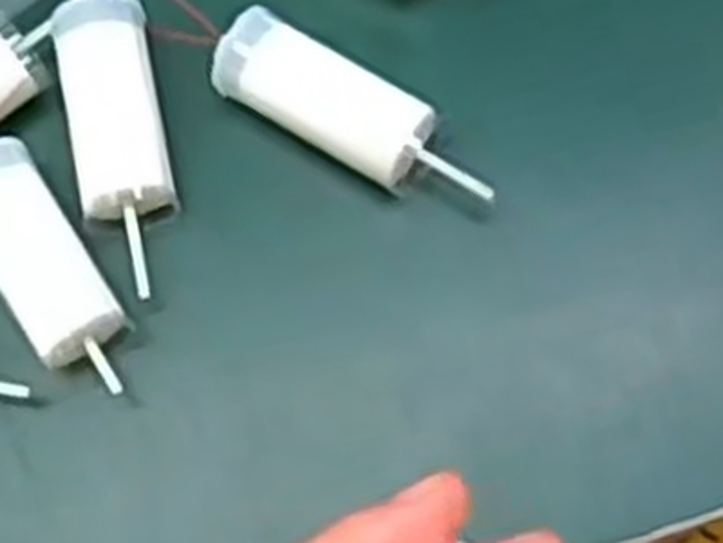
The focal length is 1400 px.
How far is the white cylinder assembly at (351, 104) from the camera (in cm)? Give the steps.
Edge pixels: (220, 38), (494, 199)
Actual size ≈ 7.0 cm
Apparent size = √((494 - 220)² + (199 - 38)²) = 318 px
Distance from the camera = focal length · actual size / apparent size = 1400 · 7.0 / 318 = 30.8 cm
